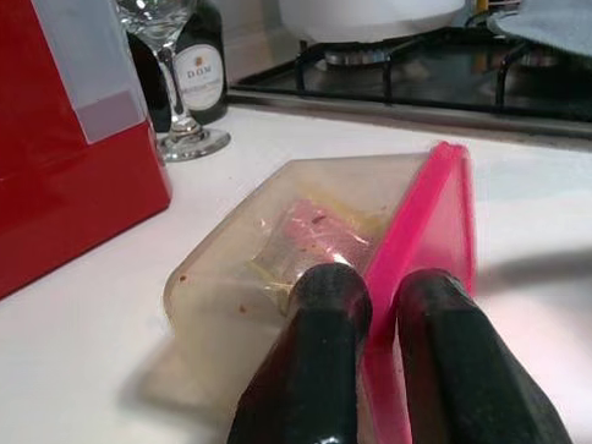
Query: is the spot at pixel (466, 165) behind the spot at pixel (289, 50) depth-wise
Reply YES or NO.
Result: NO
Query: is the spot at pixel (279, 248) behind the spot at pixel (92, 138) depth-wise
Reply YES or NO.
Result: NO
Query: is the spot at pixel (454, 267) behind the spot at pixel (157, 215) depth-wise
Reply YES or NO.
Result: NO
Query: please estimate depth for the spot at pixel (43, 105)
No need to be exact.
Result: 25 cm
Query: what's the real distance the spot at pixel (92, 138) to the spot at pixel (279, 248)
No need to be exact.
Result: 17 cm
